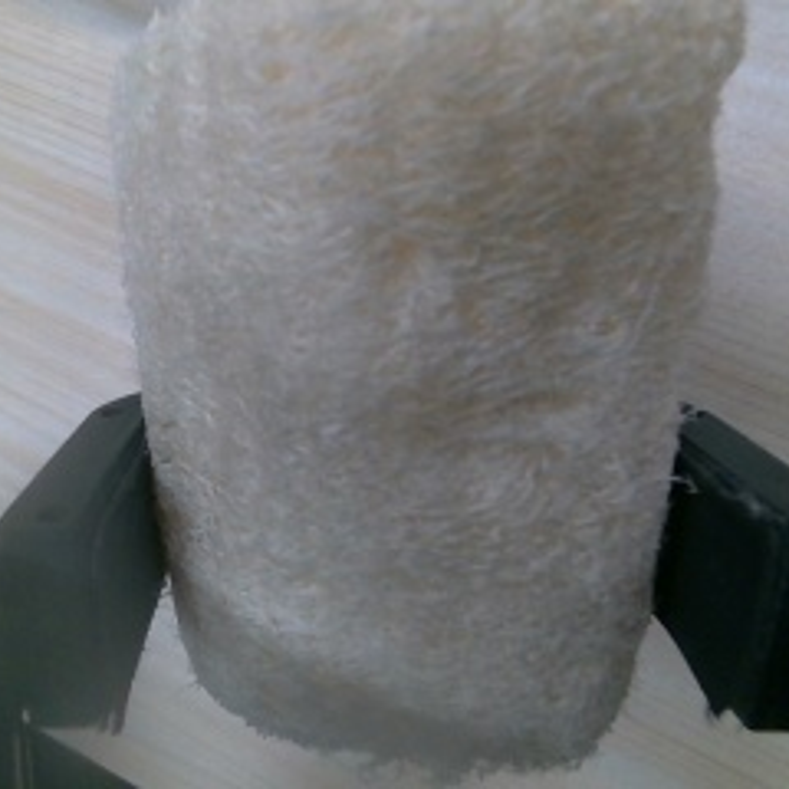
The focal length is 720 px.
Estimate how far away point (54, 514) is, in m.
0.071
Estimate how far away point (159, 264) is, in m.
0.065
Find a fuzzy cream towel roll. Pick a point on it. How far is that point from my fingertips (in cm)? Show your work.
Where the fingertips would meet: at (384, 435), depth ≈ 11.2 cm
Fuzzy cream towel roll: at (422, 376), depth ≈ 6.1 cm
Forward = object depth − fingertip depth = 6.1 − 11.2 = -5.1 cm
Right of the fingertips ≈ -0.1 cm
Down from the fingertips ≈ -0.8 cm
Total distance = √(forward² + right² + down²) = √((-5.1)² + (-0.1)² + (-0.8)²) = 5.2 cm
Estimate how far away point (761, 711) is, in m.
0.072
